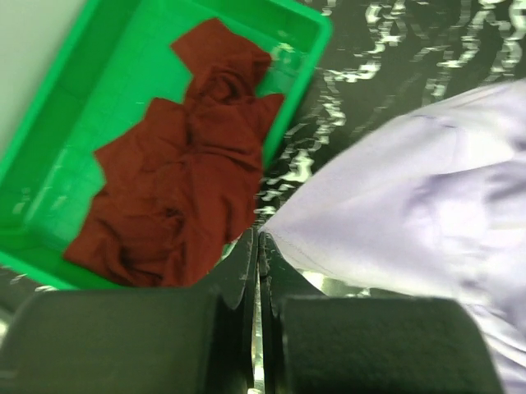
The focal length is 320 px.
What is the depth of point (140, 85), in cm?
38.5
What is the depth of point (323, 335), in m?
0.031
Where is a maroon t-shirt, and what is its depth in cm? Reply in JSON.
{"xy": [181, 197], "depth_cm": 28.2}
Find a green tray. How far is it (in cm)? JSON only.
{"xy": [74, 98], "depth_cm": 36.0}
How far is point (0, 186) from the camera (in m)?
0.320
